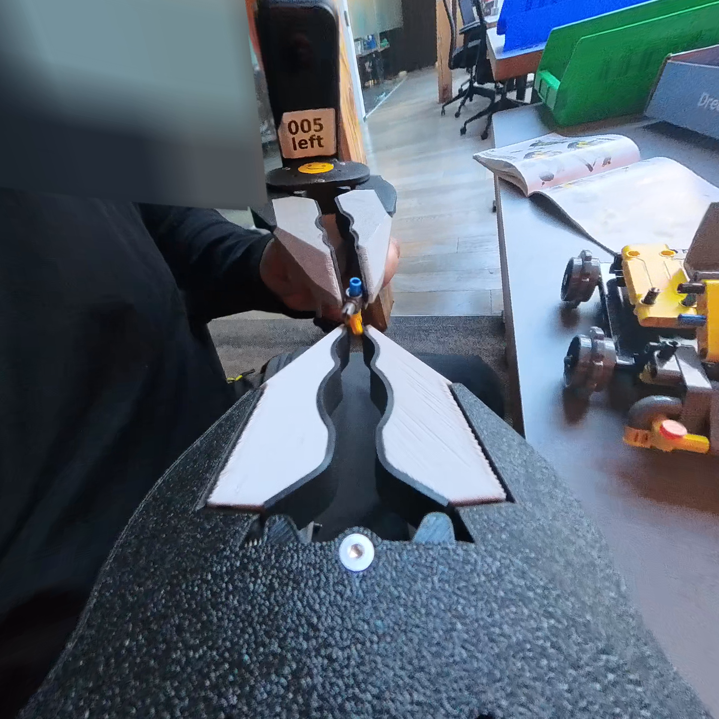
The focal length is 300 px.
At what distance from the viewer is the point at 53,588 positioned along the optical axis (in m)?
0.152

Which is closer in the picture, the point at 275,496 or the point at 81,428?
the point at 275,496

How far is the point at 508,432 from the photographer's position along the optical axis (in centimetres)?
8.0

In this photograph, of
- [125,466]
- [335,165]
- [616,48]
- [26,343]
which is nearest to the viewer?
[26,343]

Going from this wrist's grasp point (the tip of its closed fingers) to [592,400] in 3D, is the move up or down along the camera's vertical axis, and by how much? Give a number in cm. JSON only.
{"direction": "down", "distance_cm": 3.8}

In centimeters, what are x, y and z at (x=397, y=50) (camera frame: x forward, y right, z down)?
(497.1, 62.0, -509.4)

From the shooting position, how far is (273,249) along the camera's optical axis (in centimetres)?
24.3

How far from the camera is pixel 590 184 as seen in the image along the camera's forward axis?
320 mm

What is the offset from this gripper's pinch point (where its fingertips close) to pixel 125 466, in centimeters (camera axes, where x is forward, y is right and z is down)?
(3.9, -14.8, 8.2)

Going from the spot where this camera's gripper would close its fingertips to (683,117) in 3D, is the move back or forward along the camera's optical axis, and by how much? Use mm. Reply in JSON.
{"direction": "forward", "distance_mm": 207}

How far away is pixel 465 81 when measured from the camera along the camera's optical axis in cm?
373.8

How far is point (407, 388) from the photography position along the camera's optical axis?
0.096m

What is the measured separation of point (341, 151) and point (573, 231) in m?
0.732

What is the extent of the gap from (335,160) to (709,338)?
0.794ft

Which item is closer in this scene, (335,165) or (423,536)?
(423,536)

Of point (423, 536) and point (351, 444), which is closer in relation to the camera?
point (423, 536)

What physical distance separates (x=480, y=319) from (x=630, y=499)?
3.694ft

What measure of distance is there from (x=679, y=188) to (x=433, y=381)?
0.374 metres

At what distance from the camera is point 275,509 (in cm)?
6.3

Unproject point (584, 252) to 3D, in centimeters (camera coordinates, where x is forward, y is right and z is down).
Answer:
(20.3, 15.2, -7.2)

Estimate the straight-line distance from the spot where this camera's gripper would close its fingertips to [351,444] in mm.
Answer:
182

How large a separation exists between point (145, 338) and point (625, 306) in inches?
13.06

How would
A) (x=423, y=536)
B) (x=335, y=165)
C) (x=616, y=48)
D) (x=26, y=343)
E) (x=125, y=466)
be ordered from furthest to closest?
(x=616, y=48) > (x=335, y=165) > (x=125, y=466) > (x=26, y=343) > (x=423, y=536)

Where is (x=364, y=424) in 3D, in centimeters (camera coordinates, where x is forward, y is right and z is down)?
(31.8, 0.6, 6.8)

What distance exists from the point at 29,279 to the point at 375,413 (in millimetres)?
274

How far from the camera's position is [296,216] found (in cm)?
16.5

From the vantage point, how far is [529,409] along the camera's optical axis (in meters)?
0.180
